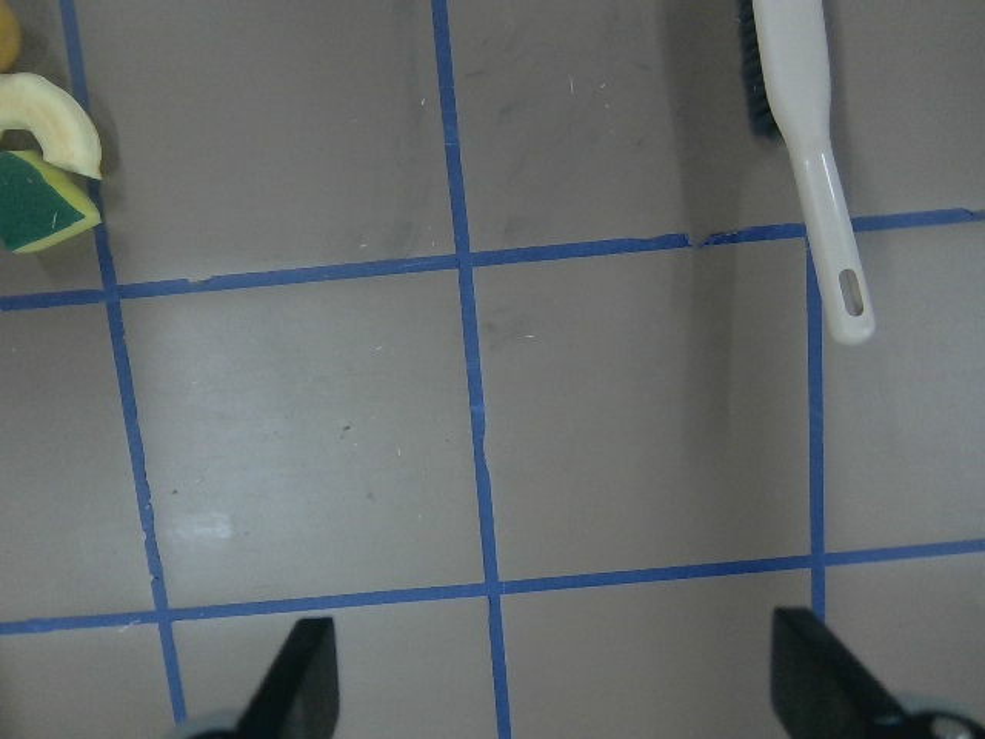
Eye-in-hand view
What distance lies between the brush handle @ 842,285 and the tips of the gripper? 0.334 meters
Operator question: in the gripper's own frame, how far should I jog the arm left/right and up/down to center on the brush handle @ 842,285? 0.187 meters to the right, 0.081 meters up
